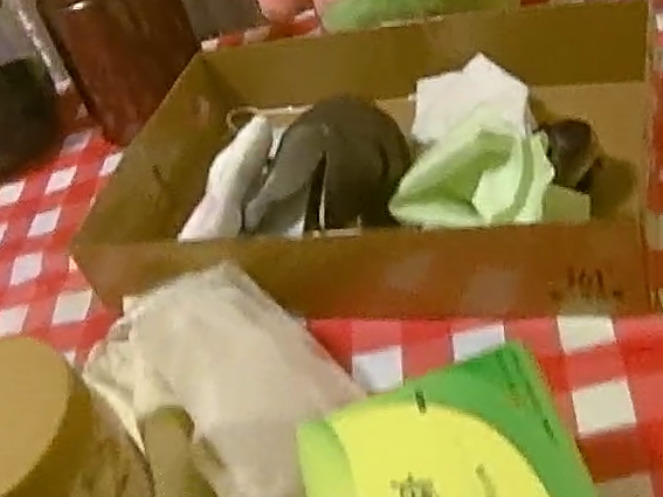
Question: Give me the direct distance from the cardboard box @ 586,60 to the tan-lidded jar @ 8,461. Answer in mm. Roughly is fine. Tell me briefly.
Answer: Roughly 434 millimeters.

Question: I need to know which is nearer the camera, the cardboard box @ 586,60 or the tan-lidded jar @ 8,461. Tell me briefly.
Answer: The tan-lidded jar sits closer.

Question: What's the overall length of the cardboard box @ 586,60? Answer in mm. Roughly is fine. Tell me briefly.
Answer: Roughly 339 millimeters at its longest.

